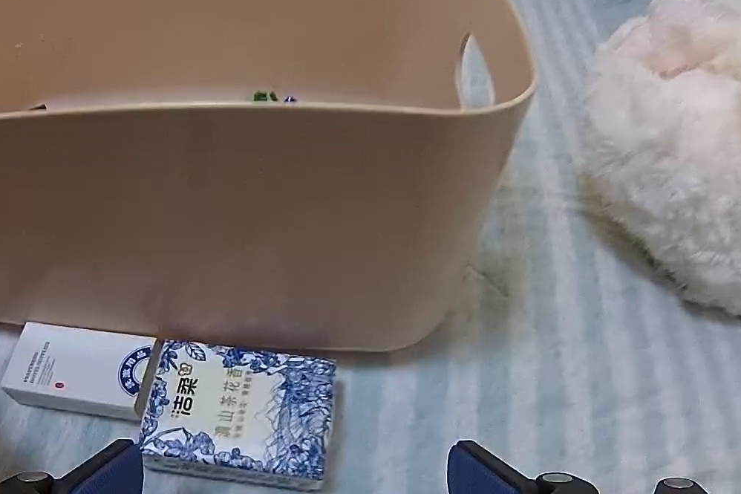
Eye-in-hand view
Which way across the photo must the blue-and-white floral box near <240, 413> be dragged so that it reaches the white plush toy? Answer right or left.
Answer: right
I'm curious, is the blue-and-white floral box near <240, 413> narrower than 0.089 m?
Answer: yes
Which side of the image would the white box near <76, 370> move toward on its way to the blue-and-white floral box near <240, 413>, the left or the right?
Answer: right
